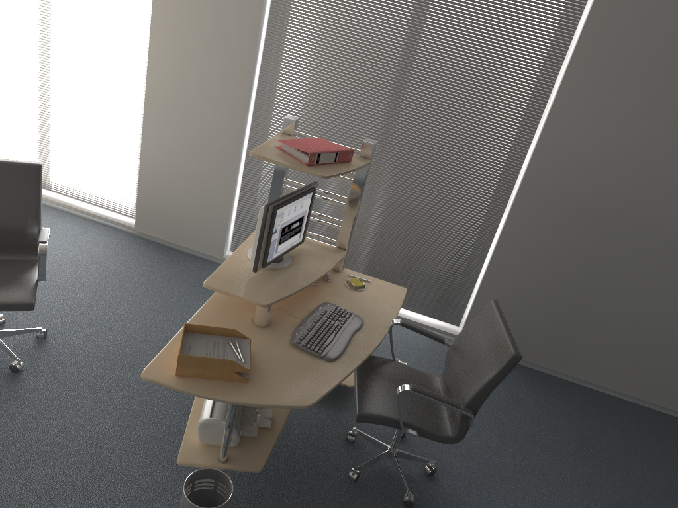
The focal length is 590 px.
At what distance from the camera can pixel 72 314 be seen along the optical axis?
151 inches

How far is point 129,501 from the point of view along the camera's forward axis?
2744 mm

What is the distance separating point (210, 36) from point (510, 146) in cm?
220

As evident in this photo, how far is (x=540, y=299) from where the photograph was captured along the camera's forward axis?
14.1 ft

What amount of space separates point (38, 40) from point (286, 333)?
3271 mm

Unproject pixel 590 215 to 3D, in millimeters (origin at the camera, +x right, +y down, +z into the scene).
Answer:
(1696, -262, 3964)

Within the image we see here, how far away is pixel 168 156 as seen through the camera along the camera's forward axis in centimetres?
455

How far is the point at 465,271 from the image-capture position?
4423 mm

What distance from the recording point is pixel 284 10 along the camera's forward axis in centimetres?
397

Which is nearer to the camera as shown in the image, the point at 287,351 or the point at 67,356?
the point at 287,351

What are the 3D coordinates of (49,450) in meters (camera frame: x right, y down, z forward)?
(-1.42, 0.97, 2.89)

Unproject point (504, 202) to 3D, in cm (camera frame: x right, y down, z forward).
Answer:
(116, -37, 414)

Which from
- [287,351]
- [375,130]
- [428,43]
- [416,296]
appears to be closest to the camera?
[287,351]

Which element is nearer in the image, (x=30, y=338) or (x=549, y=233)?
(x=30, y=338)

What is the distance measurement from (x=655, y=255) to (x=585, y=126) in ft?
3.36

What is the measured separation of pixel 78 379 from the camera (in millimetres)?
3342

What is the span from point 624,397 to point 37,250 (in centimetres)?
417

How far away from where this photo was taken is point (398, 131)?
411cm

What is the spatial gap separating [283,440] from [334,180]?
1.95 metres

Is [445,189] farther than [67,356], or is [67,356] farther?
[445,189]

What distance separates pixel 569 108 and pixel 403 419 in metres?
2.25

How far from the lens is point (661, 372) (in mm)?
4299

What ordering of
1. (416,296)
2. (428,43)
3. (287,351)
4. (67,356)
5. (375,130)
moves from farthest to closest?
1. (416,296)
2. (375,130)
3. (428,43)
4. (67,356)
5. (287,351)
